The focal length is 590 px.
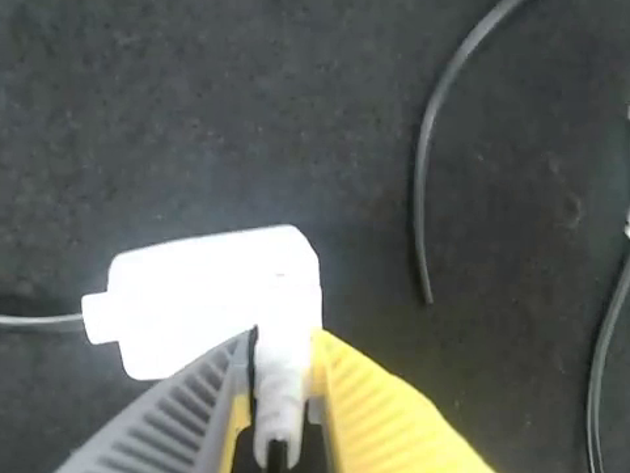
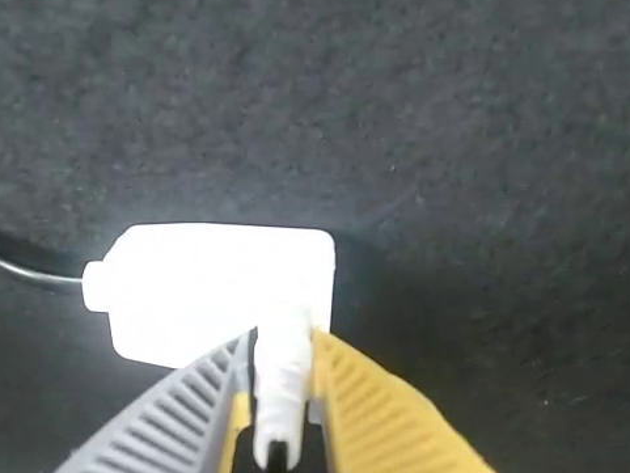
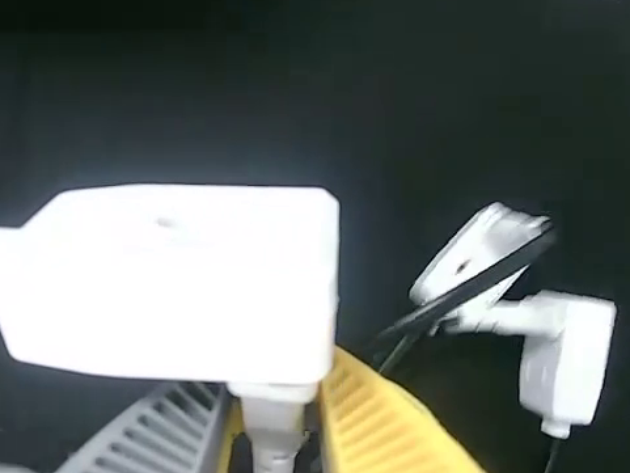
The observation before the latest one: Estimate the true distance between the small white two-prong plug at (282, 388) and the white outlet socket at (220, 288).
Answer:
Approximately 2.6 centimeters
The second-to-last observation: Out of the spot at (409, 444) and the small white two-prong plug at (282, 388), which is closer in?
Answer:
The spot at (409, 444)
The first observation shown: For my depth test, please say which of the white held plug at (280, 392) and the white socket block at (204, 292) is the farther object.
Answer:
The white socket block
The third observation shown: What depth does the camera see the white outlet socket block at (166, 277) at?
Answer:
Approximately 9.1 centimeters
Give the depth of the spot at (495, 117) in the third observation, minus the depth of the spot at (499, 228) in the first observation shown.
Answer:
9.3 centimeters
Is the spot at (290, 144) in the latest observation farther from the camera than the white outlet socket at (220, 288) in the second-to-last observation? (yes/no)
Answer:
Yes
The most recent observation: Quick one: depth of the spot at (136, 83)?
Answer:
Approximately 25.6 centimeters
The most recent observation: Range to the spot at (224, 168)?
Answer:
Approximately 25.4 centimeters
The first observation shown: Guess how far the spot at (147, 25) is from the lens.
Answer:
Approximately 13.7 centimeters
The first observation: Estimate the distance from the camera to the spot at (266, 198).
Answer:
Approximately 15.9 centimeters
